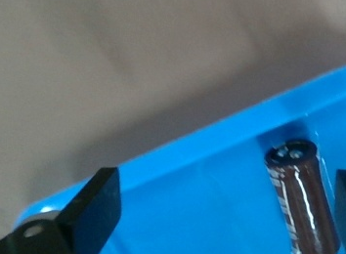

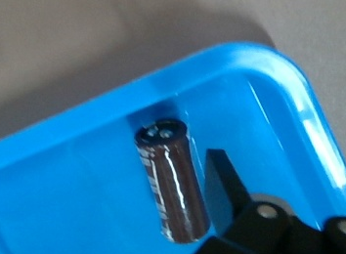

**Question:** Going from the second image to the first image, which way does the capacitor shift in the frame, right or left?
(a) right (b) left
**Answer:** (a) right

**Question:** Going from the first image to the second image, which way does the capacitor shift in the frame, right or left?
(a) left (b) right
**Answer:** (a) left

